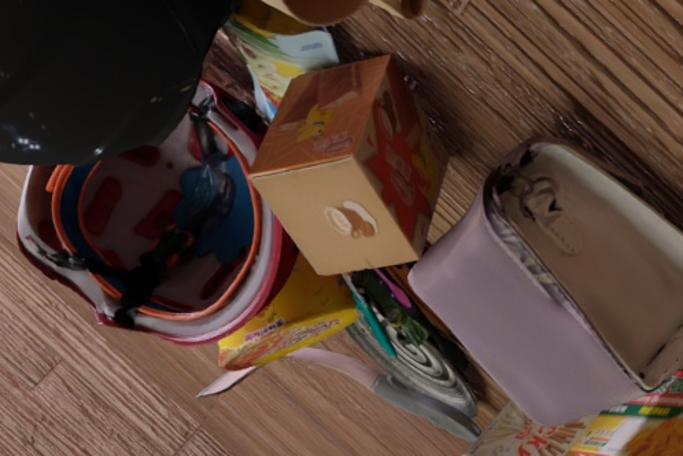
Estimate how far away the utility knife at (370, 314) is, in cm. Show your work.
Edge pixels: (364, 270), (396, 359)
True span across the line of sight: about 8.1 cm
Span in pixels = sqrt((396 - 364)^2 + (359 - 270)^2) = 95 px
Focal length: about 1260 px
Distance = focal length * true span / span in pixels = 1260 * 8.1 / 95 = 107.4 cm
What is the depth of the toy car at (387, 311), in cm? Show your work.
Edge pixels: (364, 270), (417, 343)
True span across the line of sight: about 7.8 cm
Span in pixels = sqrt((417 - 364)^2 + (343 - 270)^2) = 90 px
Distance = focal length * true span / span in pixels = 1260 * 7.8 / 90 = 109.2 cm
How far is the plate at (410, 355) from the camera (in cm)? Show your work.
Edge pixels: (344, 279), (474, 416)
True span across the line of sight: about 18.0 cm
Span in pixels = sqrt((474 - 344)^2 + (416 - 279)^2) = 189 px
Distance = focal length * true span / span in pixels = 1260 * 18.0 / 189 = 120.0 cm
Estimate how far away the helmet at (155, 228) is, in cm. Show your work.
Edge pixels: (21, 252), (259, 133)
True span across the line of sight: about 21.1 cm
Span in pixels = sqrt((259 - 21)^2 + (252 - 133)^2) = 266 px
Distance = focal length * true span / span in pixels = 1260 * 21.1 / 266 = 99.9 cm
